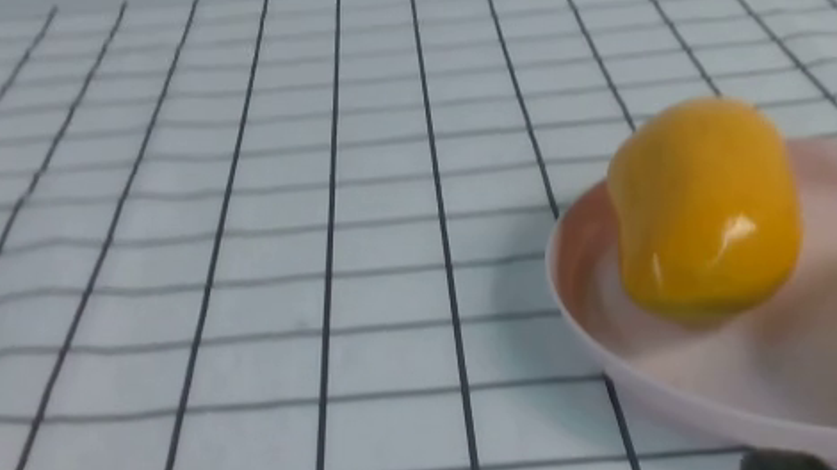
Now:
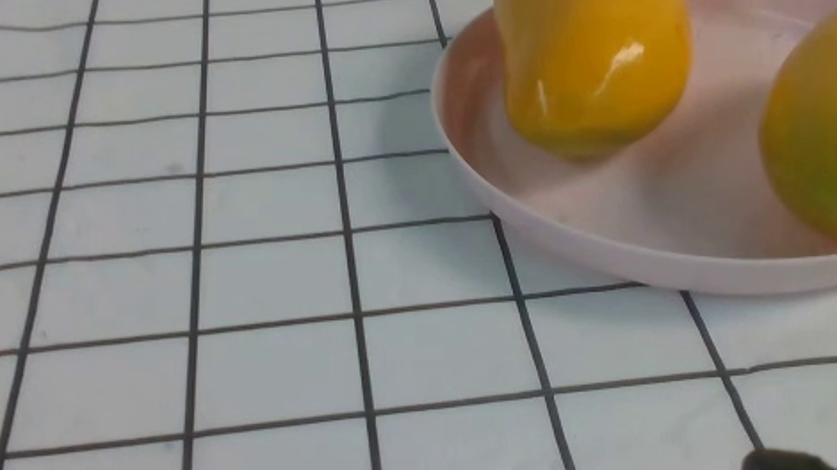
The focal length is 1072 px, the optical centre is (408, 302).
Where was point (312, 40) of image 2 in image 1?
[431, 207]
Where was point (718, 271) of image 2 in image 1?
[833, 439]
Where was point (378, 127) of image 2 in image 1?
[494, 289]
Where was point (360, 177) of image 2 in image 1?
[477, 337]
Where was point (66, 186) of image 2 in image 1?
[204, 340]
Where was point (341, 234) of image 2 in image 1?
[458, 391]
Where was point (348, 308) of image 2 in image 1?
[465, 463]
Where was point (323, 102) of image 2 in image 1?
[441, 265]
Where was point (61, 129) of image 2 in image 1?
[200, 287]
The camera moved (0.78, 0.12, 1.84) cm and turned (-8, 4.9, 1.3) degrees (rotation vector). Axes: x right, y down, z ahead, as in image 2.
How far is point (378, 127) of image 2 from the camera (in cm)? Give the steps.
Match in image 1: (494, 289)
Lens distortion: small
Without the rotation = (494, 289) rotated by (8, -4.9, -1.3) degrees = (400, 137)
Parallax in x = 400 - 378 = 22 px
Pixels from centre = 400 - 408 = -8 px
Depth = (focal length * move right - pixels from centre * move ahead) / parallax = (1072 * 0.78 - (-8) * 1.84) / 22 = (836.16 - (-14.72)) / 22 = 850.88 / 22 = 38.7 cm
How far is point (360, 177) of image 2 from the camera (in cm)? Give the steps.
Match in image 1: (477, 337)
Lens distortion: small
Without the rotation = (477, 337) rotated by (8, -4.9, -1.3) degrees = (384, 186)
Parallax in x = 384 - 360 = 24 px
Pixels from centre = 384 - 408 = -24 px
Depth = (focal length * move right - pixels from centre * move ahead) / parallax = (1072 * 0.78 - (-24) * 1.84) / 24 = (836.16 - (-44.16)) / 24 = 880.32 / 24 = 36.7 cm
